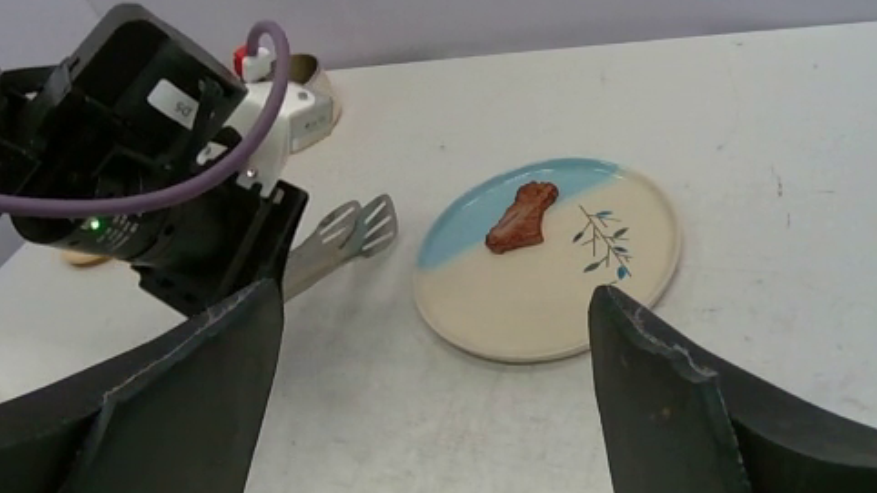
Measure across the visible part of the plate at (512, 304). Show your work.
Physical size ≈ 20.7 cm
Edge pixels: (417, 304), (676, 218)
Size in the image = √((676 - 417)² + (304 - 218)²) = 273 px
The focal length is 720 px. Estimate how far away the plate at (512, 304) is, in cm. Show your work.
Depth = focal length × physical size / size in the image = 720 × 20.7 / 273 = 54.6 cm
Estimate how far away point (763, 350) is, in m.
0.44
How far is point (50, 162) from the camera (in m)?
0.32
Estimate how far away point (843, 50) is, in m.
0.63
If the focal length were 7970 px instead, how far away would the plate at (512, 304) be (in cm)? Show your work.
Depth = focal length × physical size / size in the image = 7970 × 20.7 / 273 = 604.3 cm
